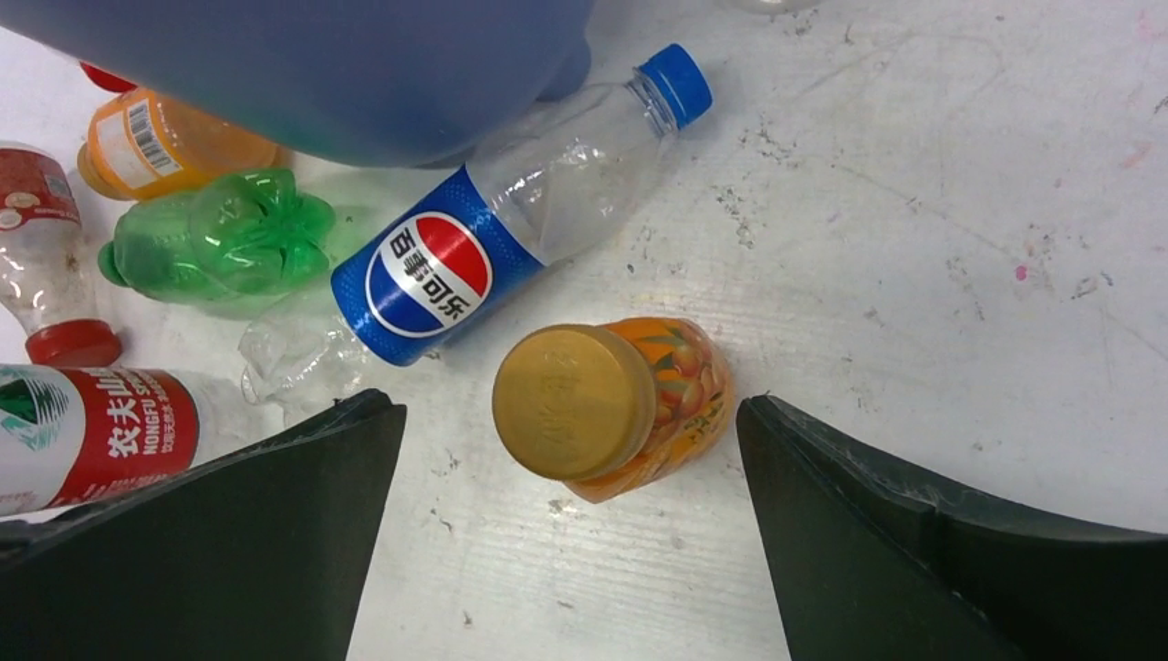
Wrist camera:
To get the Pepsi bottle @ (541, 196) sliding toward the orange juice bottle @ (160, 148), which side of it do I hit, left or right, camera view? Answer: Right.
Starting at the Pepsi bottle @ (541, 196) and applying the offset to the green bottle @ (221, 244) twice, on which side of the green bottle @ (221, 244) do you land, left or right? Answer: Left.
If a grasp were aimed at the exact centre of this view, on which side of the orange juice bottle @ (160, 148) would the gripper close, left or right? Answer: Right.
